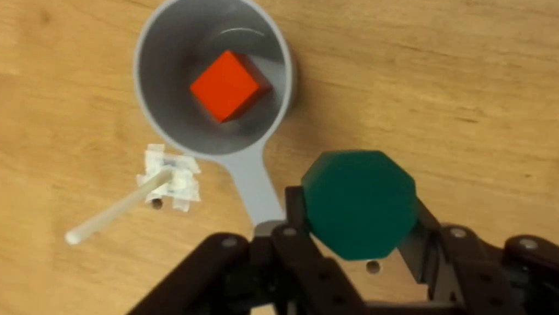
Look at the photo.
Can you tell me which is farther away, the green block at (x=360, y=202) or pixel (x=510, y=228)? Pixel (x=510, y=228), I'd say.
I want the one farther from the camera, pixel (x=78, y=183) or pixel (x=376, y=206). It's pixel (x=78, y=183).
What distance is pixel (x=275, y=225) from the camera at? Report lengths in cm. The depth is 14.2 centimeters.
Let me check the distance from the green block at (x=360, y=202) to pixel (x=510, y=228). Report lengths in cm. 15.3 centimeters
